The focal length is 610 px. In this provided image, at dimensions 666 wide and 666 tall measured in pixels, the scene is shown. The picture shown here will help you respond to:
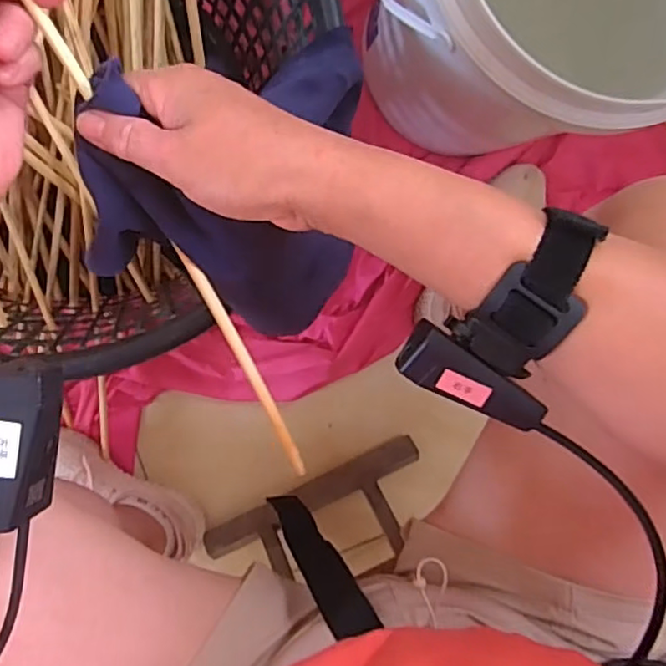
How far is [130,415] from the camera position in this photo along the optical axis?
69.9 centimetres

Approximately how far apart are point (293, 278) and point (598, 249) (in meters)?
0.190

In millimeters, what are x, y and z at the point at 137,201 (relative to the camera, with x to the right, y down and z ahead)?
(-97, -65, 287)

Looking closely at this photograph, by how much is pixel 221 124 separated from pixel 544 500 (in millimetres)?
298

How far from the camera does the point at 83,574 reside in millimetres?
366

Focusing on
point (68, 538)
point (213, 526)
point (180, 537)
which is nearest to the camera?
point (68, 538)

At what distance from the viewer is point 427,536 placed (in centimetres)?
48.8

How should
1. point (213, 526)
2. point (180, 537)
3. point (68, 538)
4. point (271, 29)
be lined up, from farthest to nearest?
1. point (213, 526)
2. point (180, 537)
3. point (271, 29)
4. point (68, 538)

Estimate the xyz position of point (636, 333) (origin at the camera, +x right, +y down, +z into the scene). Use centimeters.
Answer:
(12.3, -0.2, 25.9)

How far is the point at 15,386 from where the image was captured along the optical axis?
24.4 centimetres

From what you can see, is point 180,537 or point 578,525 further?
point 180,537

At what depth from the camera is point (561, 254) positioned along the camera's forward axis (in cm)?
26.0

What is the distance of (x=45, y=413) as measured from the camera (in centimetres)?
25.2

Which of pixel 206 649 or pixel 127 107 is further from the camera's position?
pixel 206 649

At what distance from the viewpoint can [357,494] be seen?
740 mm

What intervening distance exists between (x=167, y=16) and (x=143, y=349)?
0.301 metres

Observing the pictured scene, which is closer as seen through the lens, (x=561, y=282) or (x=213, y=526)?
(x=561, y=282)

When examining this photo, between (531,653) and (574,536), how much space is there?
0.120 metres

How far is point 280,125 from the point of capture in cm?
25.5

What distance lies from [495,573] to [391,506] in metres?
0.308

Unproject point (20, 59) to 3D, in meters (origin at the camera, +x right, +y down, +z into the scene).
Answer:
(-0.141, -0.124, 0.255)

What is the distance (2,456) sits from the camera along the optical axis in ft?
0.814
